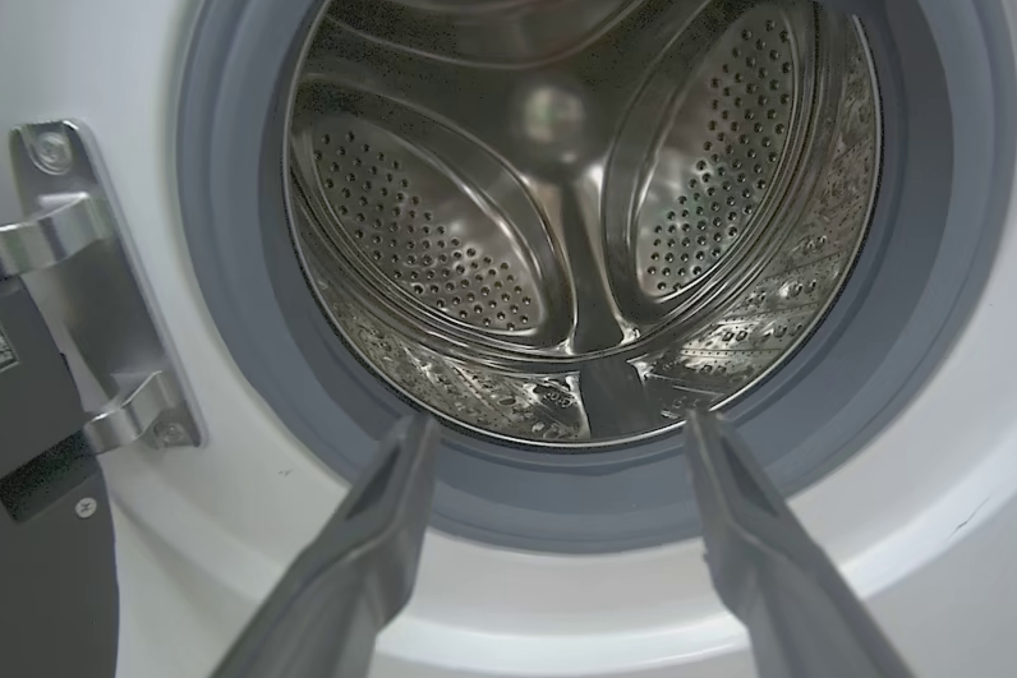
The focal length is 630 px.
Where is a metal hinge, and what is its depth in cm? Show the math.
Pixel: (60, 248)
Edge pixels: (16, 129), (133, 440)
Span in pixels = √((133 - 16)² + (440 - 129)²) = 332 px
Real span ≈ 12.4 cm
Depth = focal length · real span / span in pixels = 630 · 12.4 / 332 = 23.5 cm
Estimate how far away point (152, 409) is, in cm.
27.3
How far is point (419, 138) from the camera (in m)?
0.585
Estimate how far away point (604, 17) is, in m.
0.549
